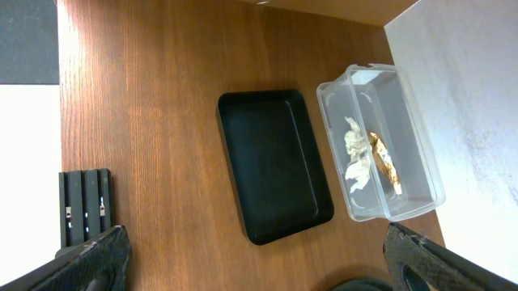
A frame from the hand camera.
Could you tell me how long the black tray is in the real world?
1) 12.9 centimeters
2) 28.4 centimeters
2)
